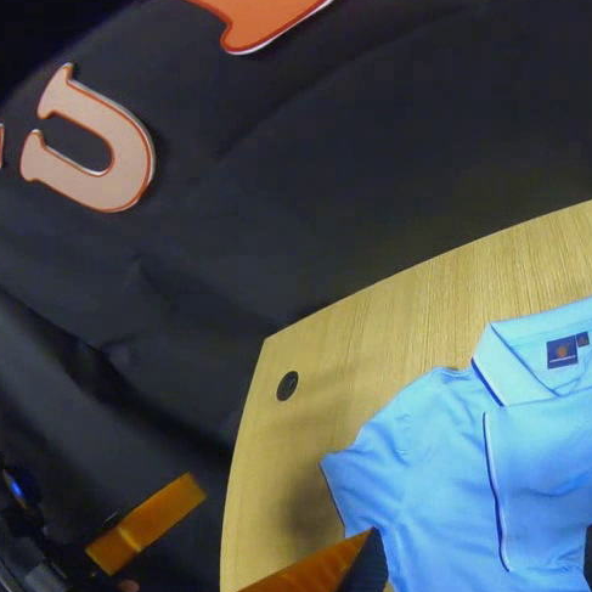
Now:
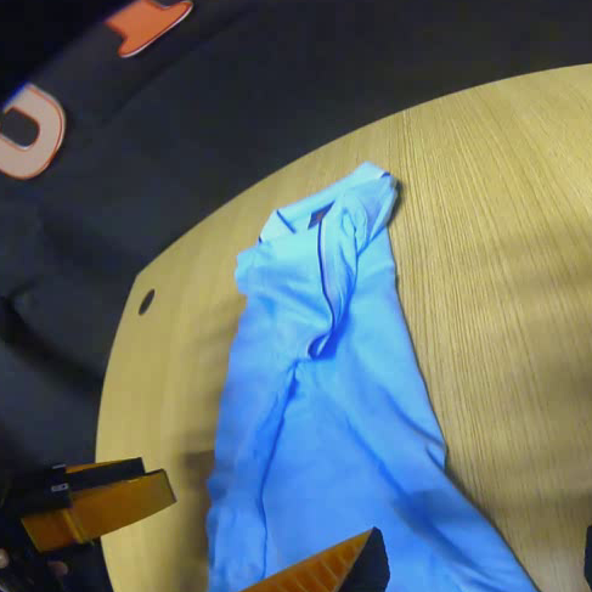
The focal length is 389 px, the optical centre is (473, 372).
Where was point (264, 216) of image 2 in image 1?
[465, 322]
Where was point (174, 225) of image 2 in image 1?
[318, 292]
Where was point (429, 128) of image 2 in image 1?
out of view
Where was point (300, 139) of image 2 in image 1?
[495, 211]
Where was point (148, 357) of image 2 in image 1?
[304, 463]
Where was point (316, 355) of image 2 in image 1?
out of view
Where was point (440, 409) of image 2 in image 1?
out of view
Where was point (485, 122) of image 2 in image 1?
out of view
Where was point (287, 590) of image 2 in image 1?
on the gripper
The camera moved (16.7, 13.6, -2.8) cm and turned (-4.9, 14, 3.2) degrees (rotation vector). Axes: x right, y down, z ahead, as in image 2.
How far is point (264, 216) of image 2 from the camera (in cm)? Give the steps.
In image 1: (465, 322)
Lens distortion: too large to triangulate
Depth: about 44.0 cm
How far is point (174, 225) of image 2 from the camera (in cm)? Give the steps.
In image 1: (318, 292)
Lens distortion: too large to triangulate
Depth: about 51.0 cm
